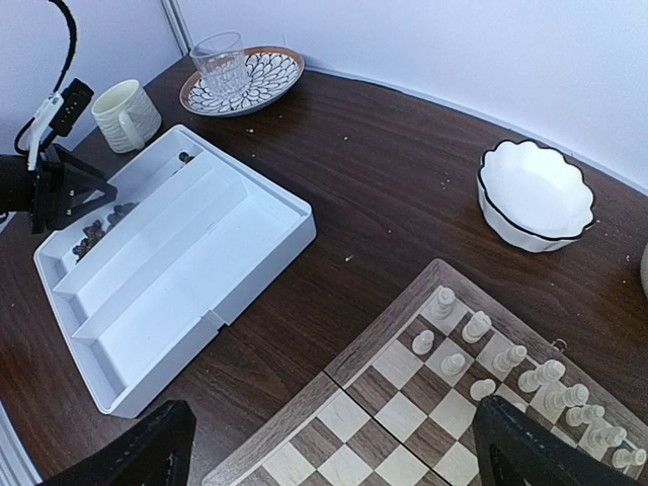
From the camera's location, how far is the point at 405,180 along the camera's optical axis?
1.268 feet

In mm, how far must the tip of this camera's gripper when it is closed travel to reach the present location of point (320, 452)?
167

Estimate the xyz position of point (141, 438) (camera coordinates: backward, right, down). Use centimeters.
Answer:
(-6.7, -4.7, 5.0)

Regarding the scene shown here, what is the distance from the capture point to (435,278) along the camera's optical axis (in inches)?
11.45

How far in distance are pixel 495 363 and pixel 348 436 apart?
4.99 inches

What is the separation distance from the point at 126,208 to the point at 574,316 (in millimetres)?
530

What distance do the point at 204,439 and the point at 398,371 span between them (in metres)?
0.180

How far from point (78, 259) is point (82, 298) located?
0.175 feet

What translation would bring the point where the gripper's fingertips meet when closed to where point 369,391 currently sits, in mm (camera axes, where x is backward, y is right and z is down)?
(-153, 29, 61)

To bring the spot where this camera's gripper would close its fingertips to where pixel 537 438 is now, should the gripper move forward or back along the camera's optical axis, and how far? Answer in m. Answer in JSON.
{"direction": "back", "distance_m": 0.029}

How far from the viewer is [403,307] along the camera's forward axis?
0.280m

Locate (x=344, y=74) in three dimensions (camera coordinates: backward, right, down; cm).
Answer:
(-54.5, 2.7, -28.5)

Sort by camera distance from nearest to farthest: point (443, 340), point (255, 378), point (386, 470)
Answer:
point (386, 470) → point (443, 340) → point (255, 378)

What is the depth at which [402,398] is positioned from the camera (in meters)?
0.239

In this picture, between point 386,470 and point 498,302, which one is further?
point 498,302

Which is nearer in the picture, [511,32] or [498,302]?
[498,302]

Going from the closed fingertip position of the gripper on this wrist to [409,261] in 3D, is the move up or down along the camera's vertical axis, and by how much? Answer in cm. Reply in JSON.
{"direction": "up", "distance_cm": 3.3}

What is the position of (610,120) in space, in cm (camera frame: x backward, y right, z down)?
(-33.5, 37.8, -16.0)

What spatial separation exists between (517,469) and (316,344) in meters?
0.237

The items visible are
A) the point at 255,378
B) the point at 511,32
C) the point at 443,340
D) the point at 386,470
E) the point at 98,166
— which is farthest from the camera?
the point at 98,166

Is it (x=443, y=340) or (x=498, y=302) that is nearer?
(x=443, y=340)

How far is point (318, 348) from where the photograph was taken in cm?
29.4

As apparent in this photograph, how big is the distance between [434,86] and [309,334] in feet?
1.330

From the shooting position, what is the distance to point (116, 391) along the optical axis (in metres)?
0.277

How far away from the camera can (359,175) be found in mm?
397

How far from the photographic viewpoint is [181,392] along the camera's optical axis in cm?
28.0

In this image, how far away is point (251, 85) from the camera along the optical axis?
1.701 ft
